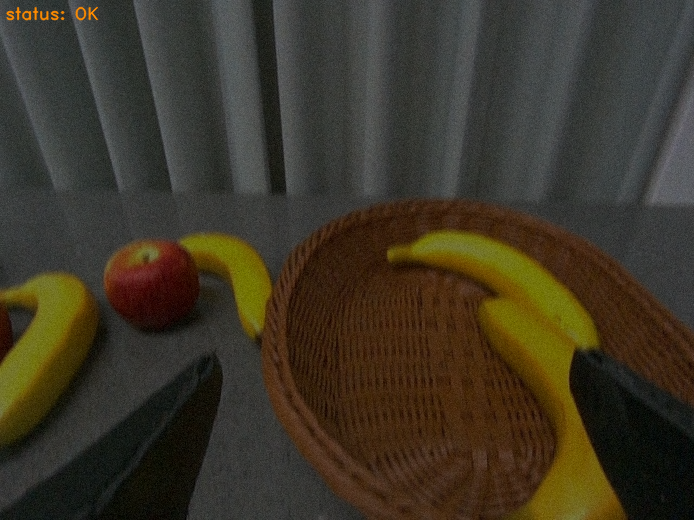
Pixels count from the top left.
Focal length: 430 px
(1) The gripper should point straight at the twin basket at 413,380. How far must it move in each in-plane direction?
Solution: right 3.6 cm, then down 14.5 cm
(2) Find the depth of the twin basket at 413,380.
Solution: 29.4 cm
